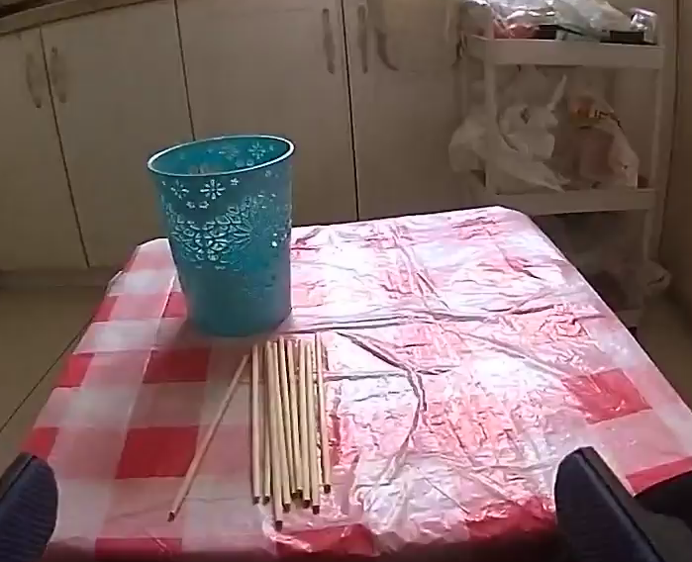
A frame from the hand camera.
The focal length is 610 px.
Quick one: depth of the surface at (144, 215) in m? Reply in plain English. Estimated at 1.5m.
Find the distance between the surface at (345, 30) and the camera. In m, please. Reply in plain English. 1.2m or so.
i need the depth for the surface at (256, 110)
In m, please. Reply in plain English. Somewhere near 1.3m.
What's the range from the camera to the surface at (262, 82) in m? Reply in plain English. It's roughly 1.3m from the lens.
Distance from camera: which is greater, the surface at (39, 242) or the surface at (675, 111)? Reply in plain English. The surface at (39, 242) is further.
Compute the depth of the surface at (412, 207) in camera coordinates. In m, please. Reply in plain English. 1.4m, roughly.
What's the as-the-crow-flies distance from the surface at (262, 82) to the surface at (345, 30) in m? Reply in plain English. Around 0.2m.
